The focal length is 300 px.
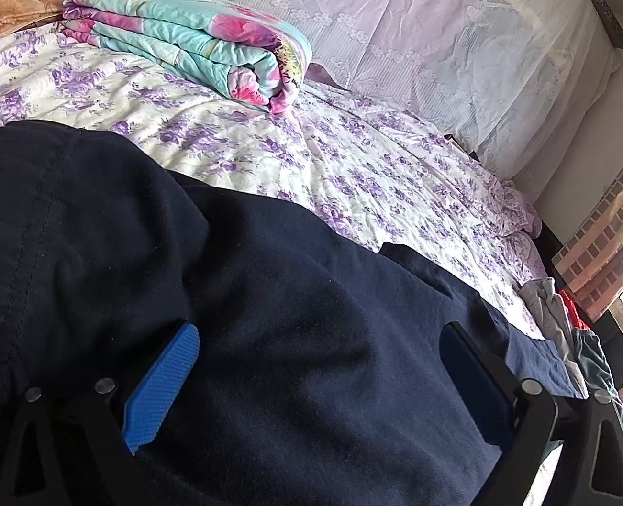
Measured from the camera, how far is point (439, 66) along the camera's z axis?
0.650 metres

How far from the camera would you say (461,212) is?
0.681 metres

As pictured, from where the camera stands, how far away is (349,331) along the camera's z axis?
0.132m

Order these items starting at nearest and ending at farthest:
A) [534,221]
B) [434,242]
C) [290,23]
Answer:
[434,242] < [290,23] < [534,221]

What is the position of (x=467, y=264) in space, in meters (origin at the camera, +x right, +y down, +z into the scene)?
(0.254, 0.021, 0.435)

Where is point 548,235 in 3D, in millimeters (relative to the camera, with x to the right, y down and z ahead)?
(926, -61, 879)

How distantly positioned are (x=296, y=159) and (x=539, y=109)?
966 mm

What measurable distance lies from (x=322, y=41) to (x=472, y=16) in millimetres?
461

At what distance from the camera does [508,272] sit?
0.587m

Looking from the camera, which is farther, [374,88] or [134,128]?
[374,88]

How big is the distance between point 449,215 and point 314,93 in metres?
0.424

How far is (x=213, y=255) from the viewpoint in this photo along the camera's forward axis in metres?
0.117

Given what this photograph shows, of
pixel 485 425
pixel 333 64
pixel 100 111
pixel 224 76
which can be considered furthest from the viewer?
pixel 333 64

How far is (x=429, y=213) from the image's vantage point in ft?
1.694

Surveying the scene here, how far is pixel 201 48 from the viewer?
0.310m

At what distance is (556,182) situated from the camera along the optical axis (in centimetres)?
87.1

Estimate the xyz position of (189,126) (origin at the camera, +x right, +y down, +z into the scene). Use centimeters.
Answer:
(-11.8, -12.1, 24.8)

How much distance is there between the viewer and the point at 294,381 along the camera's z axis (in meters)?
0.109

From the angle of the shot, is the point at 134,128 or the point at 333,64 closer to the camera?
the point at 134,128

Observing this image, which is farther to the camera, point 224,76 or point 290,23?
point 290,23

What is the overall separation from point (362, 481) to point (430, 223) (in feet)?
1.443

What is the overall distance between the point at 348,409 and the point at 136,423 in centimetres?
8.4

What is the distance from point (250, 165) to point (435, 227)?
341 millimetres
